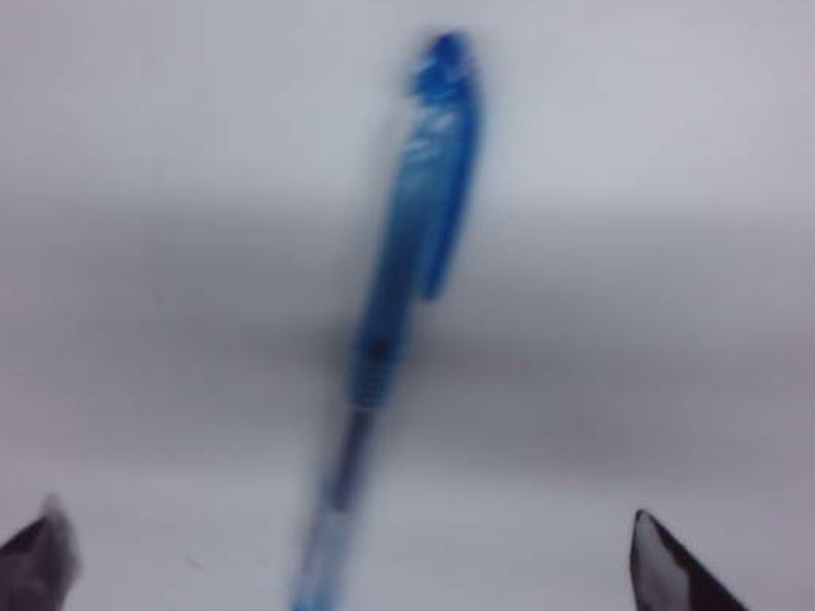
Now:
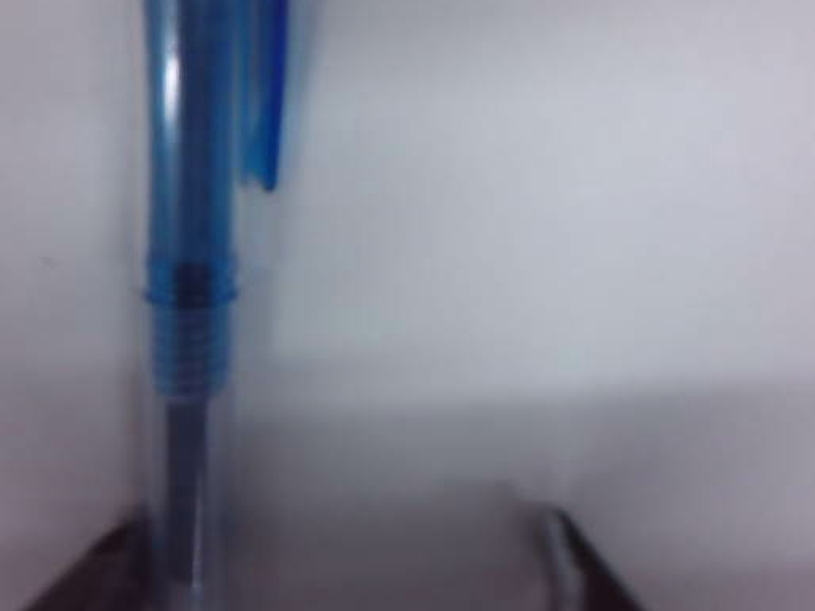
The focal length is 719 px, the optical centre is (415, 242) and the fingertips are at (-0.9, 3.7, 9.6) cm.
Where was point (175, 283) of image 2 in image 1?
[369, 346]
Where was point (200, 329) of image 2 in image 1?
[378, 373]
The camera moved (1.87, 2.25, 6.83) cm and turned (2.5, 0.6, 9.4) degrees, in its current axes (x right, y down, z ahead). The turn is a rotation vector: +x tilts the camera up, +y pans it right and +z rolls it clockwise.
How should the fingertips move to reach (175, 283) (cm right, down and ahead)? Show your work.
Same point in image 1: (369, 346)
Lens distortion: small
Corrected for the turn = (369, 346) rotated by (-2.5, -0.6, -9.4) degrees = (381, 385)
Parallax in x = 381 - 175 = 206 px
Pixels from centre = 381 - 415 = -34 px
Depth = (focal length * move right - pixels from centre * move ahead) / parallax = (719 * 1.87 - (-34) * 6.83) / 206 = (1344.53 - (-232.22)) / 206 = 1576.75 / 206 = 7.7 cm
Right of the camera = (x - centre x) * depth / focal length = (175 - 415) * 7.7 / 719 = -2.6 cm
Down from the camera = (y - centre y) * depth / focal length = (283 - 242) * 7.7 / 719 = 0.4 cm
From the fingertips = (right, down, depth) - fingertips = (-2.6, 0.4, 7.7) - (-0.9, 3.7, 9.6) = (-1.7, -3.3, -1.9) cm
Between the fingers? no
